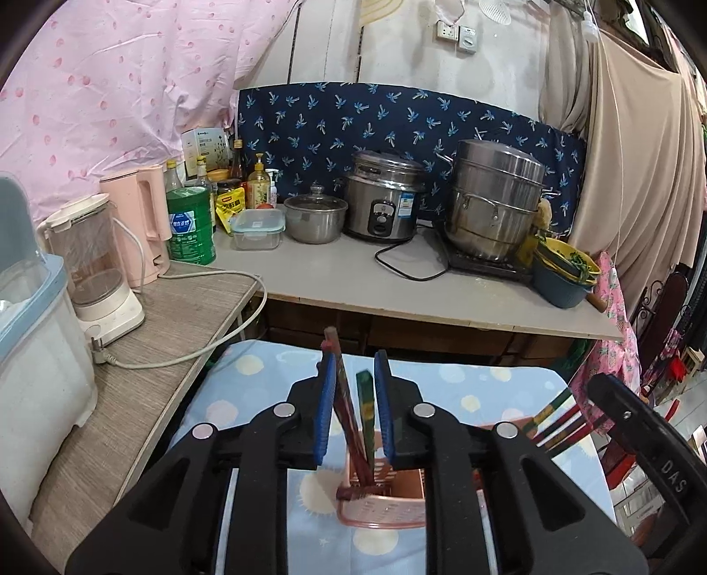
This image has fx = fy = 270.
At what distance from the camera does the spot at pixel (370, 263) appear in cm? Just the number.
70.3
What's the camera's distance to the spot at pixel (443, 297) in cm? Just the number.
60.5
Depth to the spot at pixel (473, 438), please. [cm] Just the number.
6.6
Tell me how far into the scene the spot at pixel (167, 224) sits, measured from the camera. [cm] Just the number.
42.7
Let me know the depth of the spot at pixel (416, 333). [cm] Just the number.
67.6
